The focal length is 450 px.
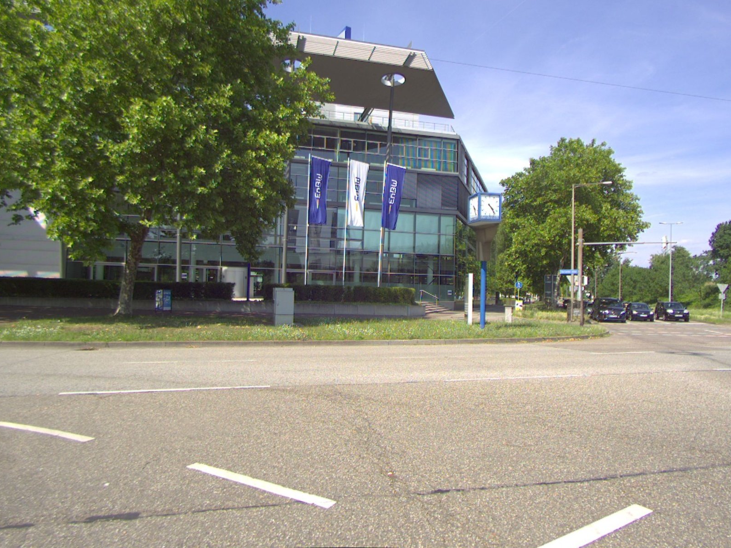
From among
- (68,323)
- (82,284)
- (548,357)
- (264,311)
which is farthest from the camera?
(82,284)

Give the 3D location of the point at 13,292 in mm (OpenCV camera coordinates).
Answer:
(-19227, 986, 23870)

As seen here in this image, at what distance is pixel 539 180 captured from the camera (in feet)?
135

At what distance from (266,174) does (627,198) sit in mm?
35652

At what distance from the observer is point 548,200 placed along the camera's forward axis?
132ft

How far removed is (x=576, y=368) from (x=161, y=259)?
3819 cm

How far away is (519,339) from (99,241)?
14305 mm

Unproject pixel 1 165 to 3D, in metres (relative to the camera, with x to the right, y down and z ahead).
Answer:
(-12.08, -3.45, 14.52)

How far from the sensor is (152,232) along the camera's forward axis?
1715 inches

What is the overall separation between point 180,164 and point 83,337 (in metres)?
7.81

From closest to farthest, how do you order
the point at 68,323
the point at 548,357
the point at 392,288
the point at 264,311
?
the point at 548,357 → the point at 68,323 → the point at 264,311 → the point at 392,288

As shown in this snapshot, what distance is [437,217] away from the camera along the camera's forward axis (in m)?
44.7

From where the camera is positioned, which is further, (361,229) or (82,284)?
(361,229)

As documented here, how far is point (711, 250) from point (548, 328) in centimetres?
8131

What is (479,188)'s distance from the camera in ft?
58.9

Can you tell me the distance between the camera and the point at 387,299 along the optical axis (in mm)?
29608

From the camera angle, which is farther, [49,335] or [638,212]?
[638,212]

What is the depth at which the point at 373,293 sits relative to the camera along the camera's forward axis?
30.1 m

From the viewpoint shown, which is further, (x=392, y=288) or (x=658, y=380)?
(x=392, y=288)

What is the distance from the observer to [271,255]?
4693 cm

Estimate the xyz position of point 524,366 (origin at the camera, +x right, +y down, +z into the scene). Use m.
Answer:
(3.11, 1.73, 8.90)

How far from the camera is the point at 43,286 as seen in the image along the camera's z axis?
80.8 ft

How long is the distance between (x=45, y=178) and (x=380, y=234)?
25910 mm
